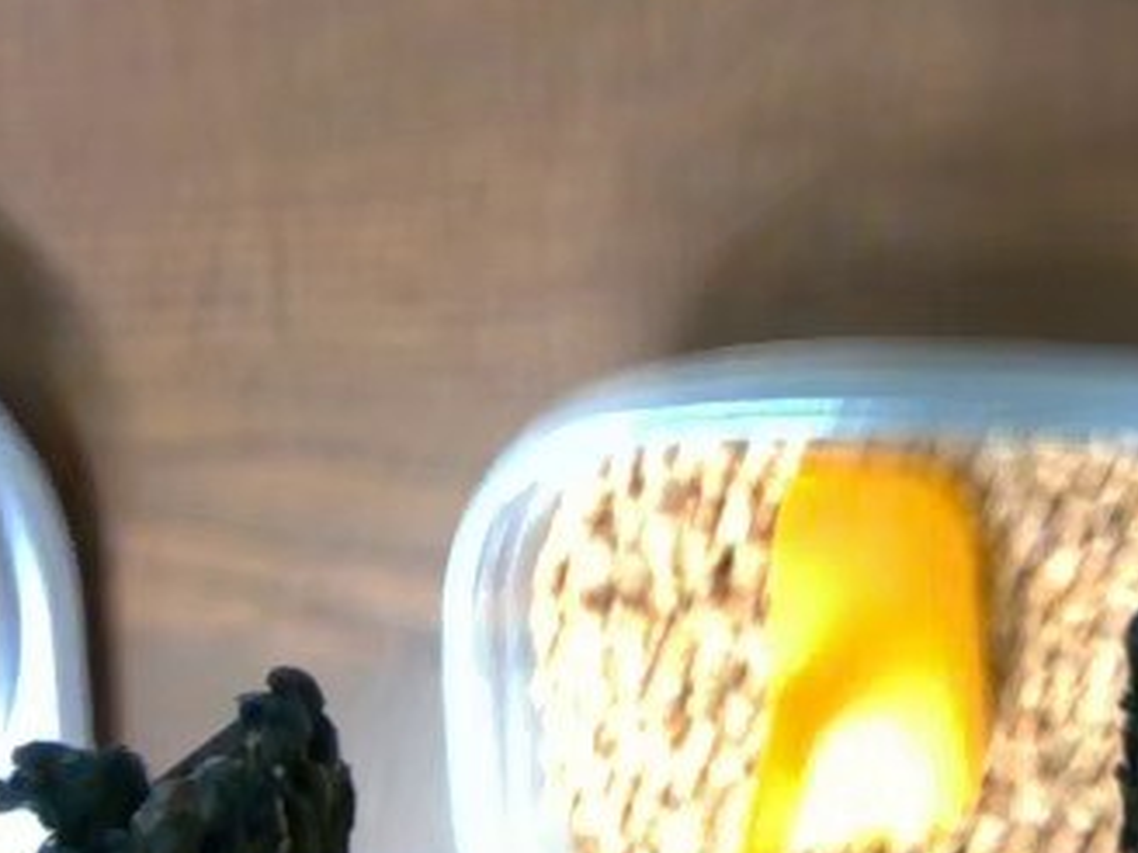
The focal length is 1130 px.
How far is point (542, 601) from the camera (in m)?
0.210
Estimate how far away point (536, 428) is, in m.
0.273
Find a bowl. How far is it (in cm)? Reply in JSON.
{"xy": [817, 390], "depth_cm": 18.5}
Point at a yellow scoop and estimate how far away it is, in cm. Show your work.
Position in the image: (879, 691)
Endpoints: (767, 713), (987, 743)
Size in the image = √((987 - 767)² + (743 - 713)²) = 222 px
Real size ≈ 3.6 cm
Depth = focal length × real size / size in the image = 1130 × 3.6 / 222 = 18.3 cm
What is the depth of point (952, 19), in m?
0.237
